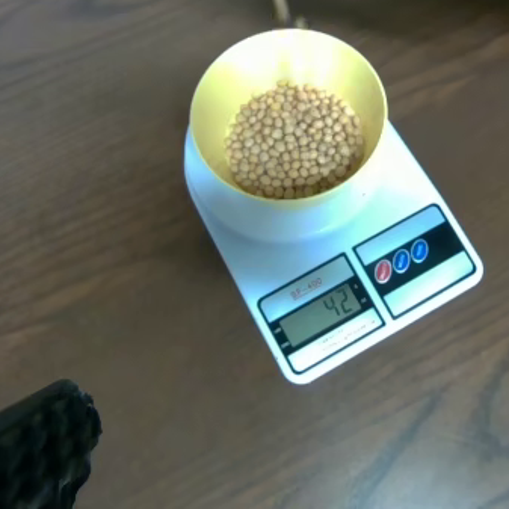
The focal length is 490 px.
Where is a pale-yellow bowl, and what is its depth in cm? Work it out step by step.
Position in the image: (305, 56)
Edge pixels: (202, 79), (373, 151)
Size in pixels = √((373 - 202)² + (151 - 79)²) = 186 px
Physical size ≈ 11.6 cm
Depth = focal length × physical size / size in pixels = 490 × 11.6 / 186 = 30.6 cm
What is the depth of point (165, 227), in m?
0.364
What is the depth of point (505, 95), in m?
0.391
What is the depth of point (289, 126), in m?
0.328
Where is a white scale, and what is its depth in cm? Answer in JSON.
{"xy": [339, 287], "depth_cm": 32.7}
